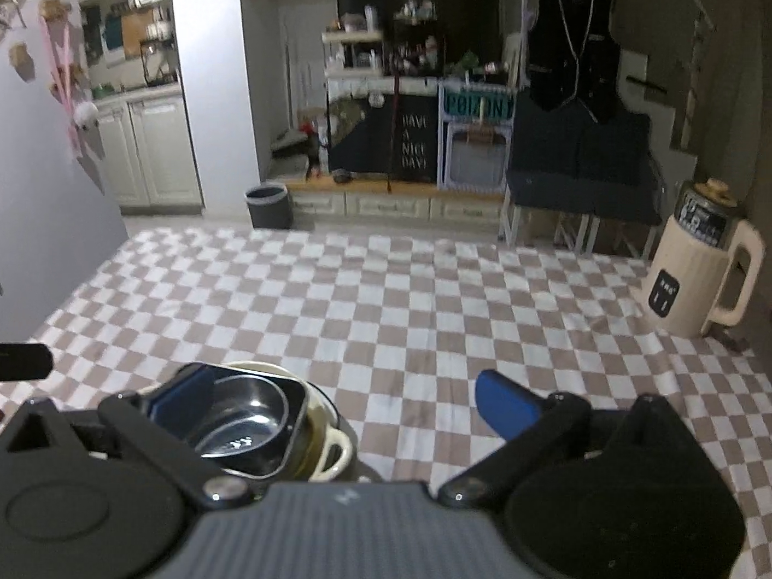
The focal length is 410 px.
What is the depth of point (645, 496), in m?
0.04
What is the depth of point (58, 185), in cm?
101.2
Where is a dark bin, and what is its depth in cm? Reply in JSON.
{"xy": [267, 205], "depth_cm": 218.6}
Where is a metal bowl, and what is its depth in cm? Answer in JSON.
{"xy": [237, 426], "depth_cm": 36.4}
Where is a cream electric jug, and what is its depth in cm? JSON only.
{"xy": [696, 279], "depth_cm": 42.8}
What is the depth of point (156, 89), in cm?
215.2
